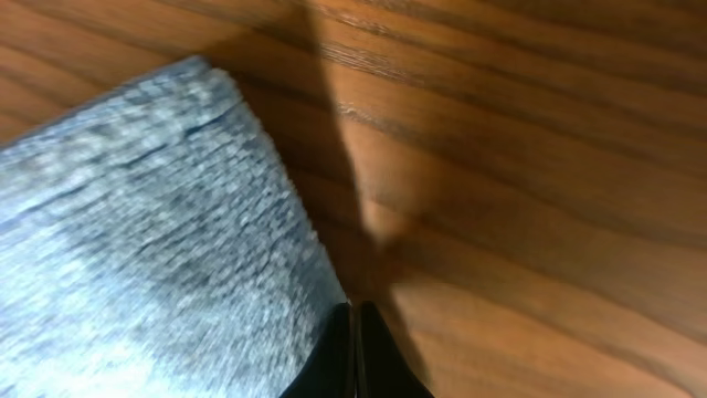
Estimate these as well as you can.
Q: Say the depth of the surface at 377,177. In millimetres, please.
A: 94 millimetres.
Q: The surface at 392,280 is how far from the camera? In millimetres, please.
A: 105 millimetres.
Q: does the surface at 478,175 sit further than 200 millimetres away from the lens
(yes/no)
A: No.
Q: What's the distance from my viewpoint to the surface at 656,50? In millimetres, please.
A: 73 millimetres.
Q: depth from camera for the surface at 533,53
In millimetres, please.
A: 77 millimetres.
